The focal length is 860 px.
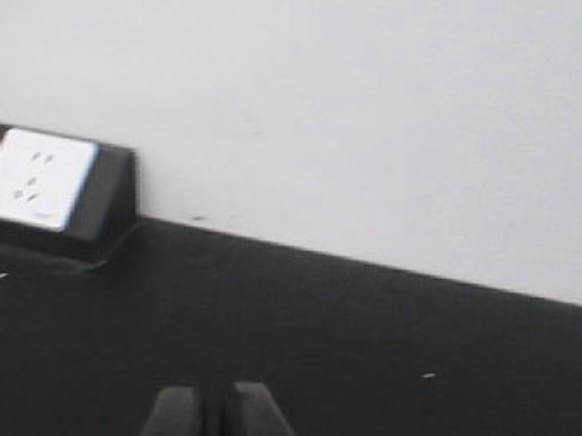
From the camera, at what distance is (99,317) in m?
0.648

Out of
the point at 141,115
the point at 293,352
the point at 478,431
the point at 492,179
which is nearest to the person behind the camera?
the point at 478,431

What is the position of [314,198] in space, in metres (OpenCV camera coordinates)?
(0.020, -0.017, 0.730)

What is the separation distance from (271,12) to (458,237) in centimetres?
23.8

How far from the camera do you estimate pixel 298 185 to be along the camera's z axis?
72.8 cm

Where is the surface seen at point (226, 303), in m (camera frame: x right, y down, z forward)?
(-0.051, 0.068, 0.677)

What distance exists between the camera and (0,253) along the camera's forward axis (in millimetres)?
709

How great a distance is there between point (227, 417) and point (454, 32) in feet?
1.825

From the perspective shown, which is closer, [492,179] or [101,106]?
[492,179]

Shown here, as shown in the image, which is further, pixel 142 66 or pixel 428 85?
pixel 142 66

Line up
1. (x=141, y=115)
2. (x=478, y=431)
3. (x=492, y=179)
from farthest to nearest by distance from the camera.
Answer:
(x=141, y=115) → (x=492, y=179) → (x=478, y=431)

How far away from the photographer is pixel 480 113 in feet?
2.155

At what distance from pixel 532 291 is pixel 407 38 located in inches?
9.36

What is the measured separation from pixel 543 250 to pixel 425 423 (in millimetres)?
197

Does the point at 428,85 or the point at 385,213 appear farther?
the point at 385,213

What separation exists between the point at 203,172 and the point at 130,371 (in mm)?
212

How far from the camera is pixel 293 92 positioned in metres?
0.684

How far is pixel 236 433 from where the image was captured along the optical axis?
0.104 m

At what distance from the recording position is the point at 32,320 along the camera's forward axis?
0.638 m

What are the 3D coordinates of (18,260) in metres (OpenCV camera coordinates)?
(-0.229, 0.036, 0.704)

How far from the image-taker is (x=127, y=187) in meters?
0.745

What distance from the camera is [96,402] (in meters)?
0.571

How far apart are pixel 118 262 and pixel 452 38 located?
32.0 cm
